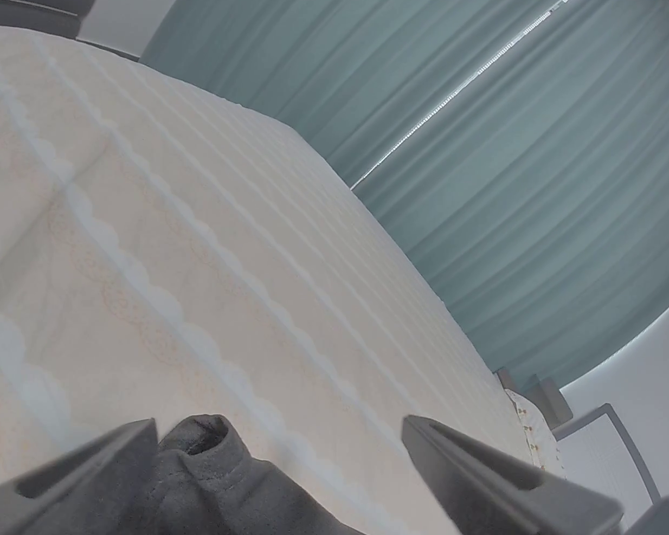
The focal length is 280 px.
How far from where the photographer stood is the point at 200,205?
0.221m

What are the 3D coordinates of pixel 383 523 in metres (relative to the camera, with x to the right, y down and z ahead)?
(0.042, 0.174, 0.150)

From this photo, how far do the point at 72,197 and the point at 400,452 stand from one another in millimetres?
317

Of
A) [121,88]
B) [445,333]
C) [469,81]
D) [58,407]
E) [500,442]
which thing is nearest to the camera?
[58,407]

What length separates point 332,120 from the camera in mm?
1314

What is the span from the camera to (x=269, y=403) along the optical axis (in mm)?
149

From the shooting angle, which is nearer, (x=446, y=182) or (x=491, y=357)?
(x=446, y=182)

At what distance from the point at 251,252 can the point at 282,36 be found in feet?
5.184

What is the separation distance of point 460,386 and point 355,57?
1427mm

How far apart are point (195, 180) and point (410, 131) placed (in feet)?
4.131

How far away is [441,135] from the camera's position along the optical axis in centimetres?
123.7

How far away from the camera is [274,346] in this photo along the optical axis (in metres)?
0.185

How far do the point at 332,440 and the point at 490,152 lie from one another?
143.2 centimetres

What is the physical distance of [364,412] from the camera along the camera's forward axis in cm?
21.8

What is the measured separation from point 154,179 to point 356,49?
1.437 meters

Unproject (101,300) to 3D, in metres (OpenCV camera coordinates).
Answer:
(-0.110, 0.014, 0.104)

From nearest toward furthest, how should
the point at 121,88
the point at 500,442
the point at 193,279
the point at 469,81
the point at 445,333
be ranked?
the point at 193,279 → the point at 121,88 → the point at 500,442 → the point at 445,333 → the point at 469,81

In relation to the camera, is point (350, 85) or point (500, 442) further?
point (350, 85)

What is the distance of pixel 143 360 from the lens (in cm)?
10.5

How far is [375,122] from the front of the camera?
128.1cm

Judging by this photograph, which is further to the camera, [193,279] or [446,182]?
[446,182]

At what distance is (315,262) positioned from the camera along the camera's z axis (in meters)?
0.332

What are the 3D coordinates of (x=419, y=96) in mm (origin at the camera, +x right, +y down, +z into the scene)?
(417, -790, 1209)
